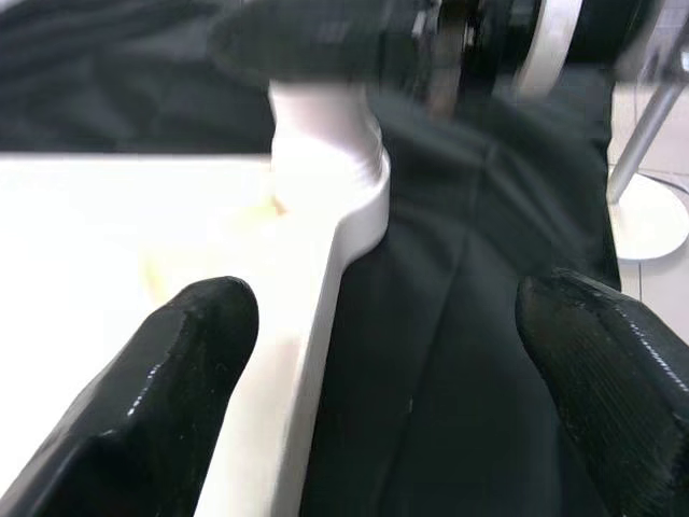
what is distance between the point at <534, 261> and the point at <538, 66>
(1) 446 millimetres
(2) 209 millimetres
(3) 98 millimetres
(3)
what is distance between the point at <185, 418> and the point at <618, 414>
(1) 33 millimetres
(2) 9 millimetres
(3) 64 millimetres
(4) 17 millimetres
(3)
what is distance between the point at <211, 358> and the point at <584, 55>
(1) 139 millimetres
(2) 68 millimetres
(1)
Do you think the point at <284, 145> or the point at <211, 358> is closer to the camera?
(1) the point at <211, 358>
(2) the point at <284, 145>
(1)
Depth estimate for the point at <584, 55>, please.
(1) 236 millimetres
(2) 137 millimetres
(2)
I want to know how far the point at <618, 414> is from the camera.
(1) 65 millimetres
(2) 21 millimetres
(3) 37 millimetres
(1)
